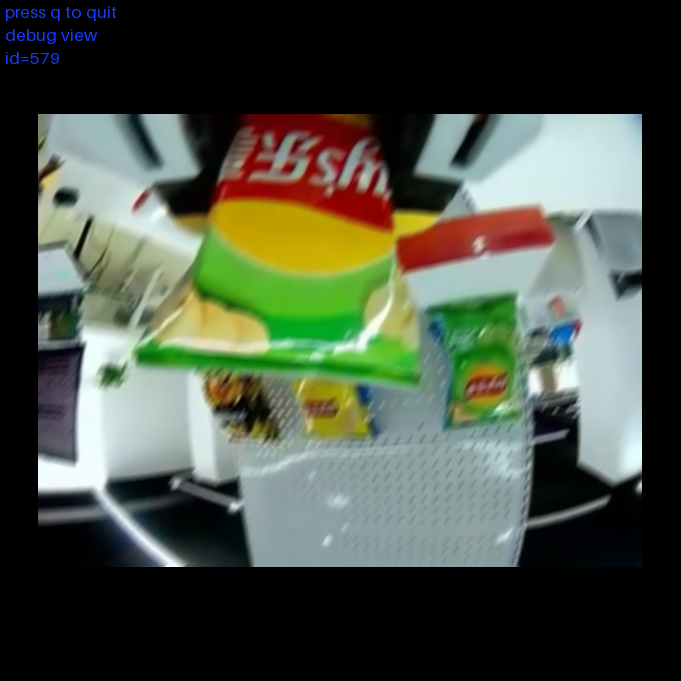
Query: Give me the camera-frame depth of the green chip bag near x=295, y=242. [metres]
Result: 0.07 m
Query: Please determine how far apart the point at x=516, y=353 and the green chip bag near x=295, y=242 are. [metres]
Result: 0.35 m
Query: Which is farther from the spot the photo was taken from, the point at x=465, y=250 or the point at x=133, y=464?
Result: the point at x=133, y=464
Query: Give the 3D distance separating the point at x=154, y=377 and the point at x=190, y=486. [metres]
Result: 2.07 m
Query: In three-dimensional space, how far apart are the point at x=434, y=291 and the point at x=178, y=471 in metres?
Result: 5.35 m
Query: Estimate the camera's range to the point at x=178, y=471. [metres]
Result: 3.86 m
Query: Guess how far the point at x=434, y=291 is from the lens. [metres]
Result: 0.28 m
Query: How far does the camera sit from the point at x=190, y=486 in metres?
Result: 3.40 m
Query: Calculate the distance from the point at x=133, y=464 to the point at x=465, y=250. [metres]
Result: 5.12 m
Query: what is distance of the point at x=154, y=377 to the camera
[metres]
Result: 3.89 m
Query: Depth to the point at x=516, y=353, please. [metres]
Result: 0.30 m
